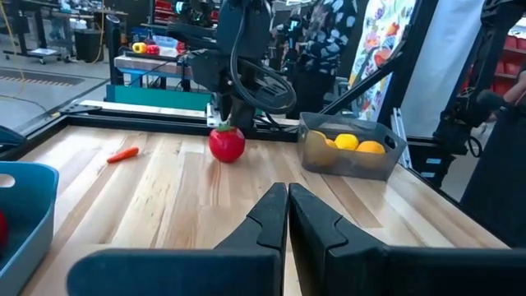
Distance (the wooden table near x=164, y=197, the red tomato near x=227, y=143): 15 cm
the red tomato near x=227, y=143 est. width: 7 cm
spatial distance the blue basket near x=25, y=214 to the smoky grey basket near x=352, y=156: 47 cm
